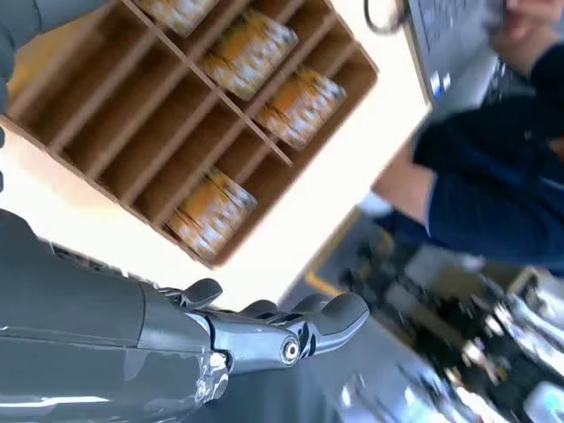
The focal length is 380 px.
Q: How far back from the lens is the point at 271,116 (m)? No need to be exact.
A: 0.25 m
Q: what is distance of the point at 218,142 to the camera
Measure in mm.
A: 242 mm
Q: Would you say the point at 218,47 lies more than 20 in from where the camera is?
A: nope
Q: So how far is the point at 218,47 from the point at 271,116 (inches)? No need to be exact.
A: 2 in
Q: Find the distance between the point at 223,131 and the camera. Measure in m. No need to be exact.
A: 0.24 m
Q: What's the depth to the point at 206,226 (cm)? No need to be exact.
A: 25 cm
